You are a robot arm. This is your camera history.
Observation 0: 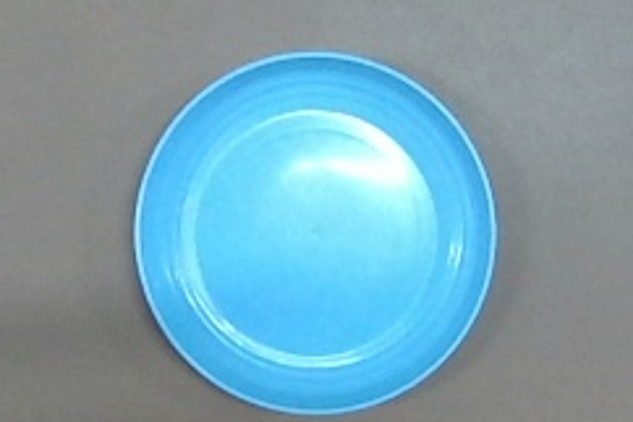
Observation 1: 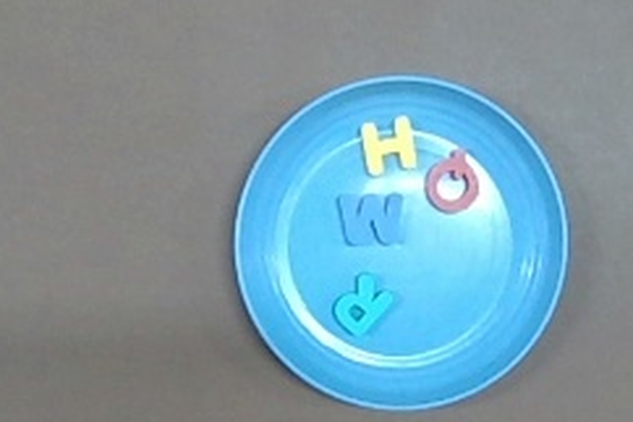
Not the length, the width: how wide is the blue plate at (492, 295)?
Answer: 19.9 centimetres.
